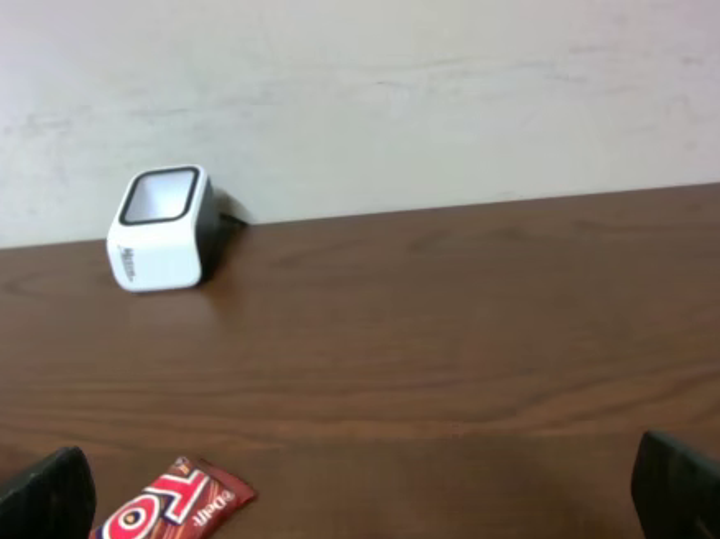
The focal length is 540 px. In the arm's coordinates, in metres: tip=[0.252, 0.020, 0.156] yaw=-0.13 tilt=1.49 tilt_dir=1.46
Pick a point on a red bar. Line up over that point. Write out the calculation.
Red bar: pixel (153, 526)
Spot straight below the gripper: below the image
Offset right in the image ≈ -0.120 m
Offset up in the image ≈ 0.104 m
Image right, in the arm's axes = (cos(yaw), sin(yaw)) = (cos(-0.13), sin(-0.13)) = (0.992, -0.130)
Image up, in the arm's axes = (-sin(yaw), cos(yaw)) = (0.130, 0.992)
Move = offset right × image right + offset up × image up = -0.120 × (0.992, -0.130) + 0.104 × (0.130, 0.992) = (-0.106, 0.119) m
Target = tip + move = (0.252, 0.020) + (-0.106, 0.119) = (0.146, 0.139) m
Distance to move = √((-0.106)² + 0.119²) = 0.159 m
Lined up before the move (within 0.02 m)? 0.159 ≥ 0.02, so no
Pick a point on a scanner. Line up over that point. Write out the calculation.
Scanner: pixel (158, 227)
Spot straight below the gripper: below the image
Offset right in the image ≈ -0.193 m
Offset up in the image ≈ 0.378 m
Image right, in the arm's axes = (cos(yaw), sin(yaw)) = (cos(-0.13), sin(-0.13)) = (0.992, -0.130)
Image up, in the arm's axes = (-sin(yaw), cos(yaw)) = (0.130, 0.992)
Move = offset right × image right + offset up × image up = -0.193 × (0.992, -0.130) + 0.378 × (0.130, 0.992) = (-0.142, 0.400) m
Target = tip + move = (0.252, 0.020) + (-0.142, 0.400) = (0.110, 0.420) m
Distance to move = √((-0.142)² + 0.400²) = 0.424 m
Lined up before the move (within 0.02 m)? 0.424 ≥ 0.02, so no
